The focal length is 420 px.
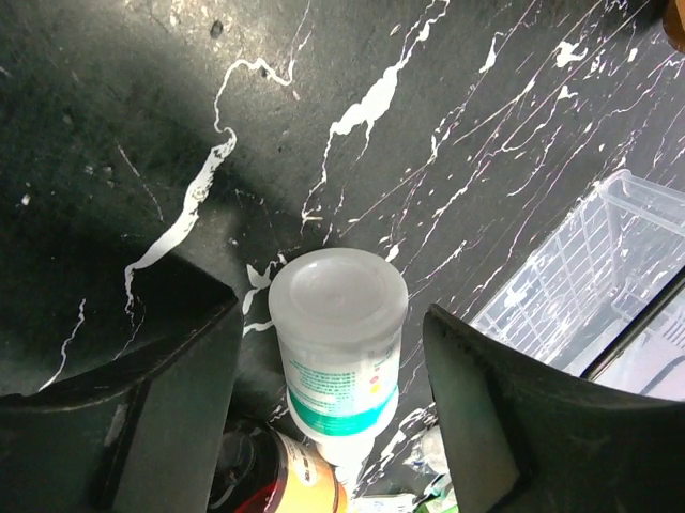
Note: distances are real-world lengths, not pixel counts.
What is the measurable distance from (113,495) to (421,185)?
140mm

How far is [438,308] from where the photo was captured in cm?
13.7

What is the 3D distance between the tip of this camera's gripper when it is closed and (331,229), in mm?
30

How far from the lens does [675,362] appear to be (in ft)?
1.135

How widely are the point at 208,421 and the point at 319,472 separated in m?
0.096

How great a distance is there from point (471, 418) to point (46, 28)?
121 mm

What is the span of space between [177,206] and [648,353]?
41.4 cm

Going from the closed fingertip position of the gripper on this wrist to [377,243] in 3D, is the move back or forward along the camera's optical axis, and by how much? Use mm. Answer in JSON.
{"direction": "forward", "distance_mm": 23}

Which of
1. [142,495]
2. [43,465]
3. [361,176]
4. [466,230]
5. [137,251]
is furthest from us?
[466,230]

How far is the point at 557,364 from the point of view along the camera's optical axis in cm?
42.4

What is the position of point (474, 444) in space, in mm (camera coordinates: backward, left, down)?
(-91, -30, 40)

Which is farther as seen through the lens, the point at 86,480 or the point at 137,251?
the point at 137,251

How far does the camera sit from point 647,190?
9.05 inches

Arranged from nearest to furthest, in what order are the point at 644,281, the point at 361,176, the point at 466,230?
the point at 361,176
the point at 466,230
the point at 644,281

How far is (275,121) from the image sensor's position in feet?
0.393

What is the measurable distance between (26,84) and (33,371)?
0.265ft

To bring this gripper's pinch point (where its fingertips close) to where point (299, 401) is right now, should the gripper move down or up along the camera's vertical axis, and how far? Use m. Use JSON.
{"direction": "down", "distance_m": 0.032}

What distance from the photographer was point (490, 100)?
0.163 m

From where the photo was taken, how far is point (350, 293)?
0.135 m

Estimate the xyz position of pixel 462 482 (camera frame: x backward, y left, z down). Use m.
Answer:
(-0.099, -0.031, 0.053)

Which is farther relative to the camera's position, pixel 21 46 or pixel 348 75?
pixel 348 75

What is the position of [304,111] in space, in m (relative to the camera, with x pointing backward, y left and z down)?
(-0.123, 0.009, -0.043)

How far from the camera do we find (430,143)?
0.518ft

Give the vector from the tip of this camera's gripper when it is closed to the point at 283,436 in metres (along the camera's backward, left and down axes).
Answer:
(-0.029, 0.020, 0.057)

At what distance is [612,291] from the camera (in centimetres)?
38.9

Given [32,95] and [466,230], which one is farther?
[466,230]

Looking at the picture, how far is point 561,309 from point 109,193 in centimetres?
33.9
